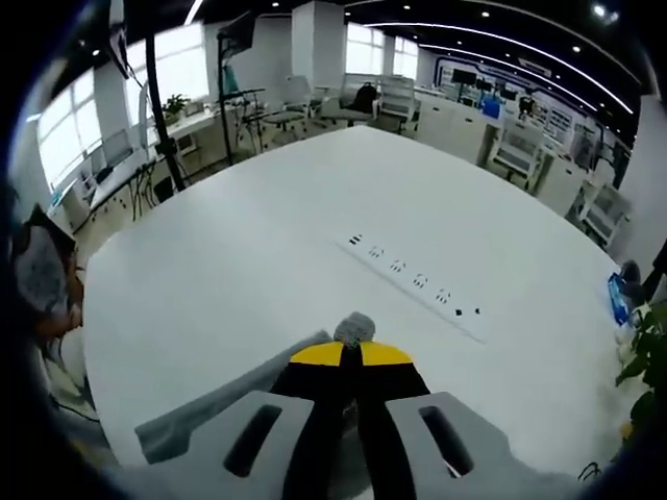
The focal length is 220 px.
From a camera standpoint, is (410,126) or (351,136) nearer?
(351,136)

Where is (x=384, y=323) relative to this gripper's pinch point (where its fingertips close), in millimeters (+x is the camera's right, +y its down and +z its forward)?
(38, 46, 135)

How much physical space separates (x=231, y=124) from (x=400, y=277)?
2.11 meters

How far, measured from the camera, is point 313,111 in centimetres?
312.8

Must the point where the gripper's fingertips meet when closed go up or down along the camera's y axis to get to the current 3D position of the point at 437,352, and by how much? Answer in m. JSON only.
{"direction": "down", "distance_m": 0.079}

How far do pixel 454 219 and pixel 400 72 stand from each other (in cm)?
672.7

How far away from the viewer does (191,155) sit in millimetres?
2822

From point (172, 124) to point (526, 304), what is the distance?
10.089 ft

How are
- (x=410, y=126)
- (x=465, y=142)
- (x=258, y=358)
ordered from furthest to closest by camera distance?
1. (x=410, y=126)
2. (x=465, y=142)
3. (x=258, y=358)

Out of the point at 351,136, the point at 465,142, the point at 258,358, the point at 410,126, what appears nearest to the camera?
the point at 258,358

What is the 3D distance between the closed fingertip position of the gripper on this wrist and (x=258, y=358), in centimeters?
16.8

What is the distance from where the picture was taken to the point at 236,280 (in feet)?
0.98

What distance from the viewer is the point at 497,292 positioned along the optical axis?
0.29 metres

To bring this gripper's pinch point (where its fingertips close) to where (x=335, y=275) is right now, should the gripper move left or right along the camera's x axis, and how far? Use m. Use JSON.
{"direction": "left", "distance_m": 0.025}

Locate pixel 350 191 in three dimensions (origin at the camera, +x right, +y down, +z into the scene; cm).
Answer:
(1.3, -11.5, 47.8)

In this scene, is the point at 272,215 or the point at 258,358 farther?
the point at 272,215

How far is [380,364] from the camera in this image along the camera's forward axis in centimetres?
8.6

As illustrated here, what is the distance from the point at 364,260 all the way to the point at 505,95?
6.03 m

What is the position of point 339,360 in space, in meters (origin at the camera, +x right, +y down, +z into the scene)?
(-0.002, 0.052, 0.087)

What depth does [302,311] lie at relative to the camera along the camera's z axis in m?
0.27

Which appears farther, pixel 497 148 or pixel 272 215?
pixel 497 148

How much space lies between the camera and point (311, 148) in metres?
0.67

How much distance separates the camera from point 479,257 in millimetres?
343

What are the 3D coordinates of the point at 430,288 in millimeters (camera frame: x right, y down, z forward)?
(125, 65, 301)

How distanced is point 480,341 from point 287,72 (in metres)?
5.20

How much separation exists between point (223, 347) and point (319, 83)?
14.737 feet

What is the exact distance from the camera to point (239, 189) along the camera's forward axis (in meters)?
0.49
